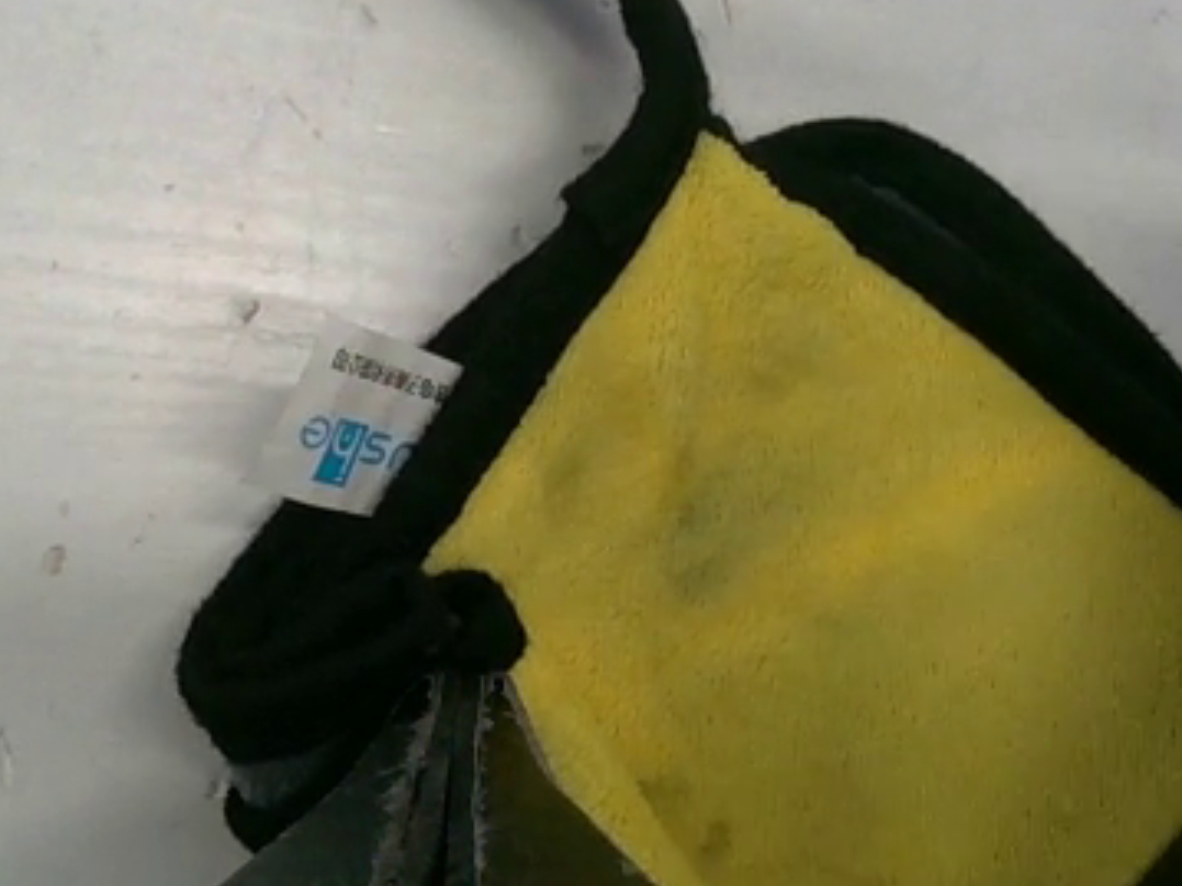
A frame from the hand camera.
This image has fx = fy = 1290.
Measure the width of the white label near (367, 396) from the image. 1.5 centimetres
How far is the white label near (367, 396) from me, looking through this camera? 14.7 centimetres
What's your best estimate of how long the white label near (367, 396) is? 2.1 centimetres
